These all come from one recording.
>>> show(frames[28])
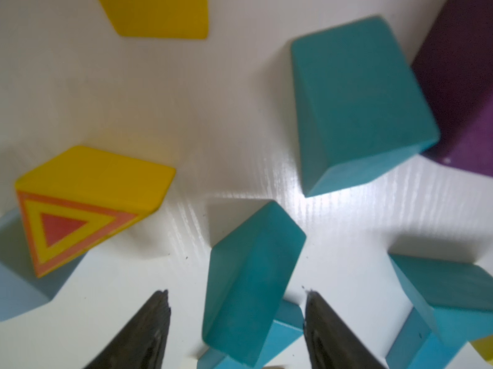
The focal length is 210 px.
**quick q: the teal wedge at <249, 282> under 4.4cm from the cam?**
no

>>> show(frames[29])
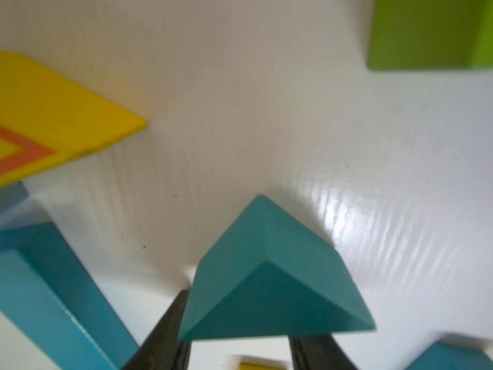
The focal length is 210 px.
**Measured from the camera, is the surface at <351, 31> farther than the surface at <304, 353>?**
no

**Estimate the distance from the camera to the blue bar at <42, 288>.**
7.5cm

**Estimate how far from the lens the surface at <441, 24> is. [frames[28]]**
6.6cm

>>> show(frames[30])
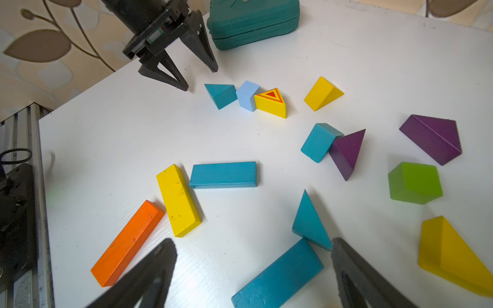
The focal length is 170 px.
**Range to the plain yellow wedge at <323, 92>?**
25.9cm

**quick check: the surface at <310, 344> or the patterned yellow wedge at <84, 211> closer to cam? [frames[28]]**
the patterned yellow wedge at <84, 211>

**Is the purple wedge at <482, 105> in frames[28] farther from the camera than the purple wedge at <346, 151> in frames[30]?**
no

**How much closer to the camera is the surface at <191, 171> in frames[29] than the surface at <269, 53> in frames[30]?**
28.9cm

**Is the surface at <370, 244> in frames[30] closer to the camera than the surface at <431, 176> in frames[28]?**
no

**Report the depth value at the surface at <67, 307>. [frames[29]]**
8.0cm

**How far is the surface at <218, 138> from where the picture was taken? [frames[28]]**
8.0cm

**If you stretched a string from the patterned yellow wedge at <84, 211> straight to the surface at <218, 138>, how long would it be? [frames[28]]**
4.9cm

